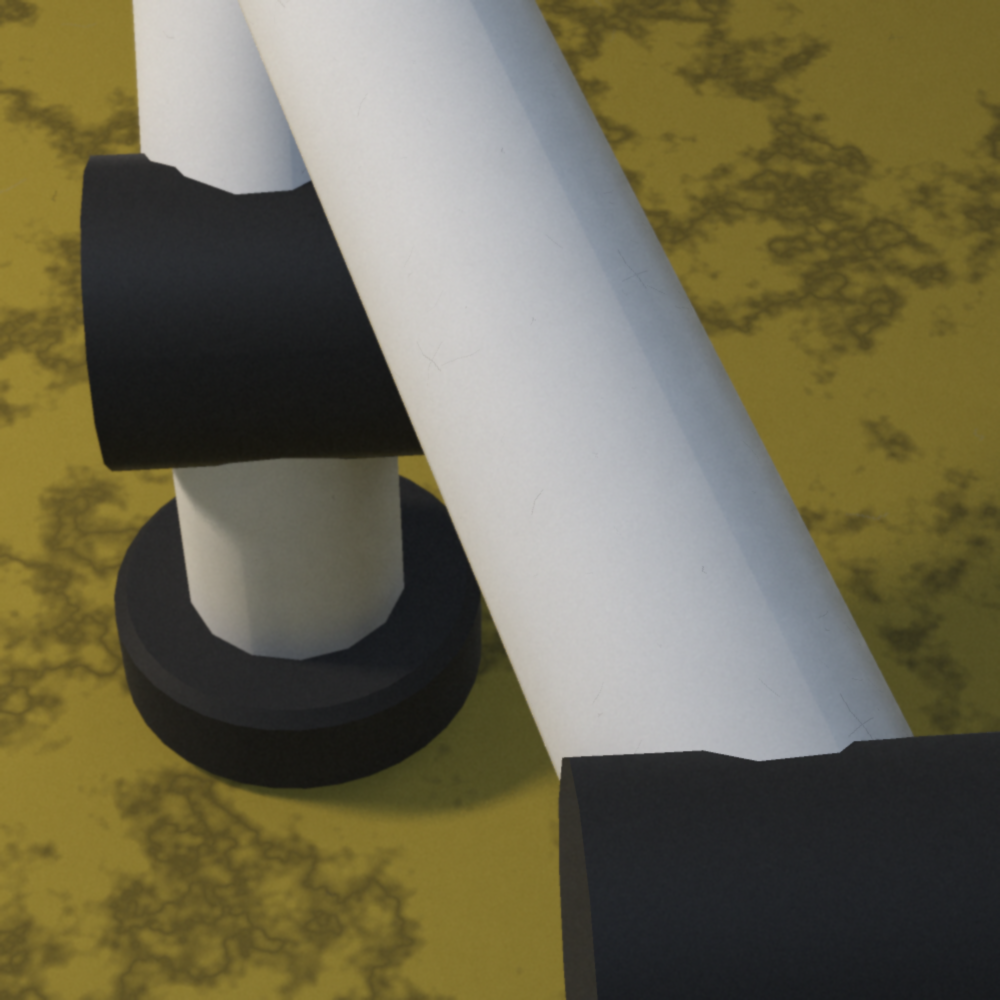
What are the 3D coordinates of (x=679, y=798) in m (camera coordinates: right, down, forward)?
(0.030, 0.049, 0.408)

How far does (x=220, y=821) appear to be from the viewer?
0.701 metres

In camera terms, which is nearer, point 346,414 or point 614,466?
point 614,466

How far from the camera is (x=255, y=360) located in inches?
23.79

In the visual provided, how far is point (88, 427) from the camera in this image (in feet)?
2.662

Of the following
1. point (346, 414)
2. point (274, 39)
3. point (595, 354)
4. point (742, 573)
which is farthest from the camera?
point (346, 414)

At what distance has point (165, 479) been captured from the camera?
0.795 meters

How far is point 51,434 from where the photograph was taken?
31.86 inches

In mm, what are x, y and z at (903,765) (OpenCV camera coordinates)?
(68, 45, 416)

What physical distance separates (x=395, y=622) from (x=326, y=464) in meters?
0.078

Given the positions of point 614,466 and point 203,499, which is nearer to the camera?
point 614,466

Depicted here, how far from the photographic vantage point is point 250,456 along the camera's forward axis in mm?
629

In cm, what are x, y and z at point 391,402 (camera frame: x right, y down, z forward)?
(-2.7, -2.4, 61.4)

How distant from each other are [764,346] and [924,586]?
117mm

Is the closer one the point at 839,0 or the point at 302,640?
the point at 302,640

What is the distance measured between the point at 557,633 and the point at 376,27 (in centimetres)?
15.3

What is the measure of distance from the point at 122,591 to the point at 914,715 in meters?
0.236

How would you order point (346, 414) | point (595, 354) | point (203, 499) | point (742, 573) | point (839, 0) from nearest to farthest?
point (742, 573) → point (595, 354) → point (346, 414) → point (203, 499) → point (839, 0)

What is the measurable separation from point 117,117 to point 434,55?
1.409ft

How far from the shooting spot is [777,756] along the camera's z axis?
42.0cm

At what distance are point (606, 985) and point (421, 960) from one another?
287 mm

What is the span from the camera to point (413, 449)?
2.083 ft

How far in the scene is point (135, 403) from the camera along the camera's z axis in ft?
1.997
